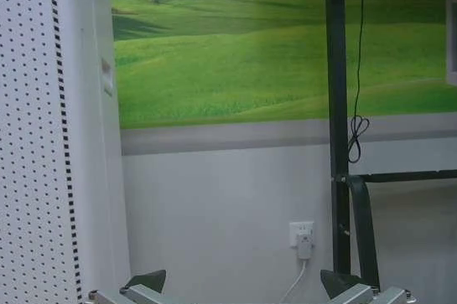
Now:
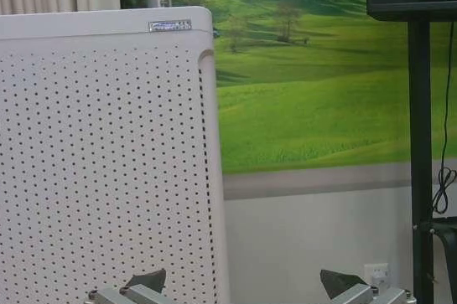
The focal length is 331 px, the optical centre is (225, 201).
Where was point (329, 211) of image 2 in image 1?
[254, 167]
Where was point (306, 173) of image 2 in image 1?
[229, 128]
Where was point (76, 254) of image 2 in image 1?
out of view
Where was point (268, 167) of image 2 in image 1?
[191, 121]
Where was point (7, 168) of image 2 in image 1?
out of view
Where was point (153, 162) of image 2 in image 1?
[3, 70]
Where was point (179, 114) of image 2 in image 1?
[31, 20]
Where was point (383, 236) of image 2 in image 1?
[308, 194]
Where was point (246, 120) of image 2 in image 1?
[169, 72]
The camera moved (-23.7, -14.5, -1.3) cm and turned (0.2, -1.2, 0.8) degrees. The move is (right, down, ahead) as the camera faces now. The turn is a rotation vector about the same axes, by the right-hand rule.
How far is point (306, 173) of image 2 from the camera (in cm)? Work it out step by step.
Match in image 1: (229, 128)
Lens distortion: small
Corrected for the turn = (229, 128) rotated by (-0.2, 1.2, -0.8) degrees = (235, 129)
Shift in x = 235 - 306 = -71 px
Pixels from centre = 235 - 225 = 10 px
Depth = (focal length * move right - pixels from centre * move ahead) / shift = (331 * (-23.7) - 10 * (-1.3)) / (-71) = (-7844.7 - (-13)) / (-71) = -7831.7 / (-71) = 110.3 cm
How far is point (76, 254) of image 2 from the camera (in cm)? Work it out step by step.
Match in image 1: out of view, so can't triangulate
Estimated depth: about 56.8 cm
